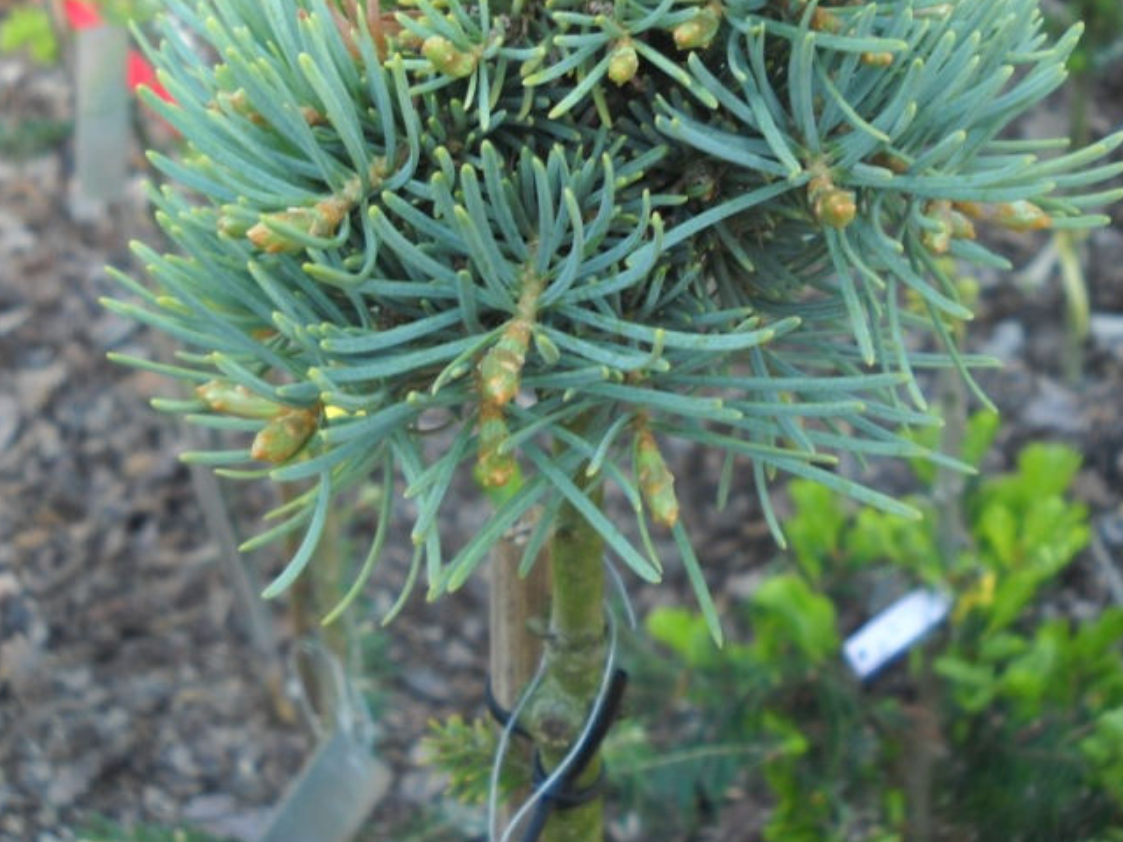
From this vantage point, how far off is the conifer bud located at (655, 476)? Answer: 437 mm
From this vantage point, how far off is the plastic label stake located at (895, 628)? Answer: 724 mm
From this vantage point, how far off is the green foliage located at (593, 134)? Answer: 456 mm
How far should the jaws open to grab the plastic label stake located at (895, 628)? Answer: 15 mm
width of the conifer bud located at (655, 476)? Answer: 7 mm
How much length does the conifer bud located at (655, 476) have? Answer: 23 mm
